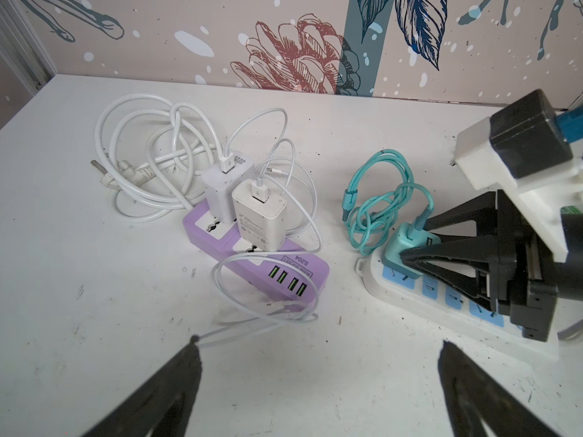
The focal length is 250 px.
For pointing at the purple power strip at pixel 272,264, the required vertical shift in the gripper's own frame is down.
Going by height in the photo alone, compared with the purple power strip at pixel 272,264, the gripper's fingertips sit lower.
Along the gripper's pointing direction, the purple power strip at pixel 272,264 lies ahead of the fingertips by 131 mm.
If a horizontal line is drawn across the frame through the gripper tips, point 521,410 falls below it.
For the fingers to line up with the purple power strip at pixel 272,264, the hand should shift 45 mm left.
